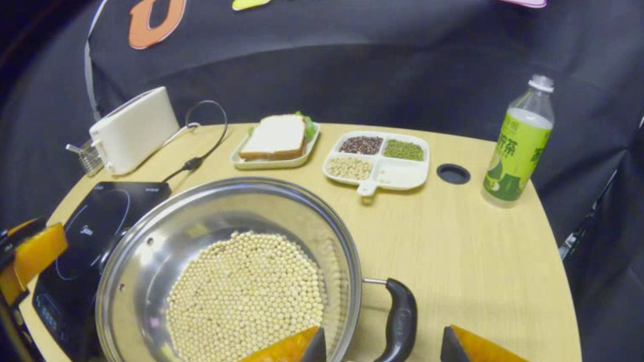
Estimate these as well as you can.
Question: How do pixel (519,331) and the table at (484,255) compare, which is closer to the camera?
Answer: pixel (519,331)

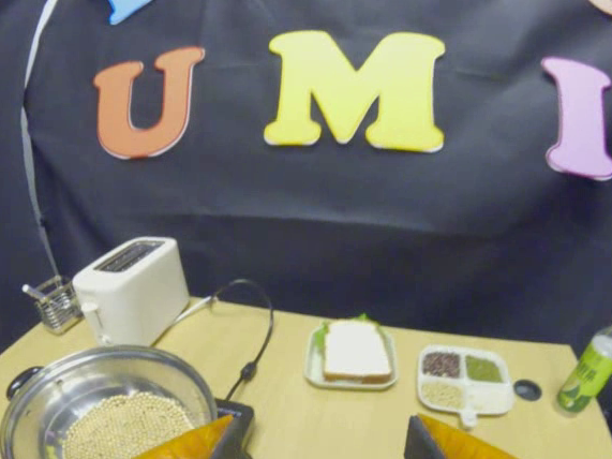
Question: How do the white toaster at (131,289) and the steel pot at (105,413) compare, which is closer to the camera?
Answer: the steel pot

